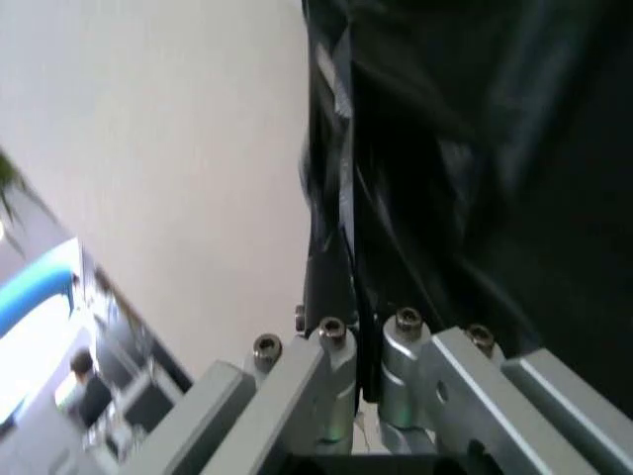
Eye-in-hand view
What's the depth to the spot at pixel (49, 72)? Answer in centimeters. 44.6 cm.
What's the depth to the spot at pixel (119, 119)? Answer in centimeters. 41.5 cm.
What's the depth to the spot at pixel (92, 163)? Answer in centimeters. 49.7 cm.
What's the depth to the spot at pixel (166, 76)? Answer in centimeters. 33.8 cm.
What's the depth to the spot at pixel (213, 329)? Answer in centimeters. 52.3 cm.
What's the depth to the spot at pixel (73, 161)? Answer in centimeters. 52.2 cm.
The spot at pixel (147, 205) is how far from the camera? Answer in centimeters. 46.8 cm.
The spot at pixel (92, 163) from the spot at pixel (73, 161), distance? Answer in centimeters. 5.6 cm.
